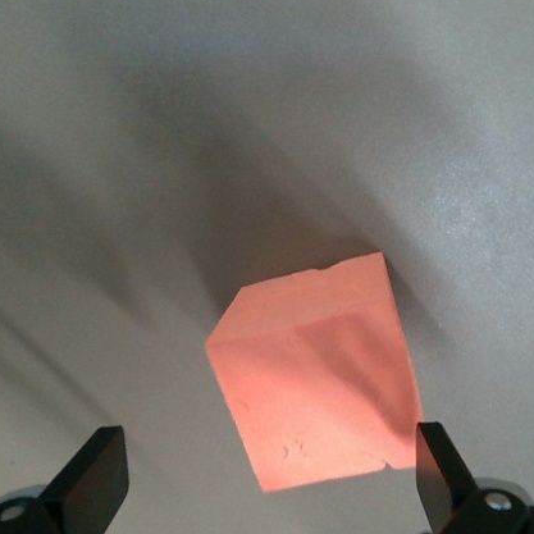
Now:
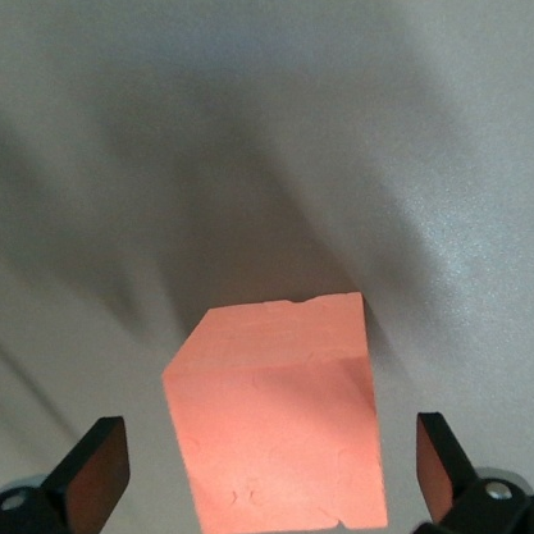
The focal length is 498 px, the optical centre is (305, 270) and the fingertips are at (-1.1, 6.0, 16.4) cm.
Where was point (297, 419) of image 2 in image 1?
[333, 366]
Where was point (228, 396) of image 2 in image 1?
[268, 357]
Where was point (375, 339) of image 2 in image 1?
[401, 293]
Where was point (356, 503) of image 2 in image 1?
[399, 444]
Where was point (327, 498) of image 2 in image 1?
[371, 442]
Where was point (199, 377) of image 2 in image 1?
[239, 342]
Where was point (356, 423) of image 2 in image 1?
[390, 367]
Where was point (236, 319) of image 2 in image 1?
[267, 291]
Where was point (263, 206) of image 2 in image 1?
[279, 187]
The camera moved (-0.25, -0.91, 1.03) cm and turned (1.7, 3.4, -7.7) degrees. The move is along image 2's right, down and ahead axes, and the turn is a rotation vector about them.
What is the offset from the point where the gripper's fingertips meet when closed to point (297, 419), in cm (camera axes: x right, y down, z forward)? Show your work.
Same point in image 1: (333, 366)
Lens distortion: small
Corrected for the turn = (333, 366) rotated by (-1.7, -3.4, 7.7) degrees = (289, 382)
Shift in y = 382 - 419 = -37 px
Pixels from centre = 382 - 270 = 112 px
Depth = (focal length × move down - pixels from centre × move ahead) / shift = (498 × (-0.91) - 112 × 1.03) / (-37) = (-453.18 - 115.36) / (-37) = -568.54 / (-37) = 15.4 cm
Right of the camera = (x - centre x) × depth / focal length = (297 - 305) × 15.4 / 498 = -0.2 cm
Down from the camera = (y - centre y) × depth / focal length = (419 - 270) × 15.4 / 498 = 4.6 cm
Offset = (right, down, depth) - fingertips = (-0.2, 4.6, 15.4) - (-1.1, 6.0, 16.4) = (0.9, -1.4, -1.0) cm
Would the fingertips close on that exact spot? maybe
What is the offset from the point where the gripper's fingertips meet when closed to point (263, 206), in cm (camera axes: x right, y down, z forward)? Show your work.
Same point in image 1: (279, 187)
Lens distortion: small
Corrected for the turn = (279, 187) rotated by (-1.7, -3.4, 7.7) degrees = (260, 197)
Shift in y = 197 - 206 = -9 px, too small to triangulate
Depth ≈ 19.7 cm
Right of the camera = (x - centre x) × depth / focal length = (263 - 305) × 19.7 / 498 = -1.7 cm
Down from the camera = (y - centre y) × depth / focal length = (206 - 270) × 19.7 / 498 = -2.5 cm
Offset = (right, down, depth) - fingertips = (-1.7, -2.5, 19.7) - (-1.1, 6.0, 16.4) = (-0.6, -8.5, 3.3) cm
Would the fingertips close on that exact spot? no
